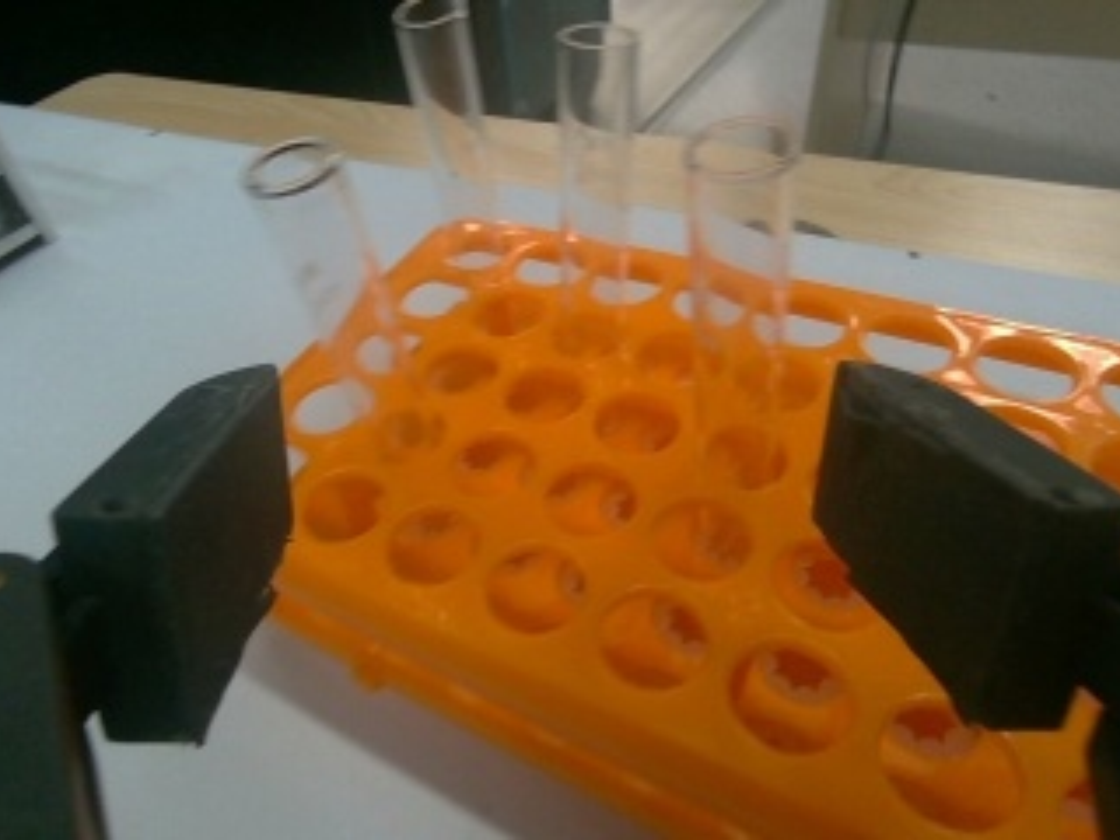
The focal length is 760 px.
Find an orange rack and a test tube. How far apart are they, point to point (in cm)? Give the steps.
Orange rack: pixel (600, 600), depth ≈ 13.4 cm
Test tube: pixel (596, 43), depth ≈ 14.2 cm
Difference across the image ≈ 10.2 cm
Depth difference = 14.2 - 13.4 = 0.8 cm
Straight-line distance = √(difference across the image² + depth difference²) = √(10.2² + 0.8²) = 10.2 cm
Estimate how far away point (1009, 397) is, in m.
0.15
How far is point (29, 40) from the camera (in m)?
0.86
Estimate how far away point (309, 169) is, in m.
0.12
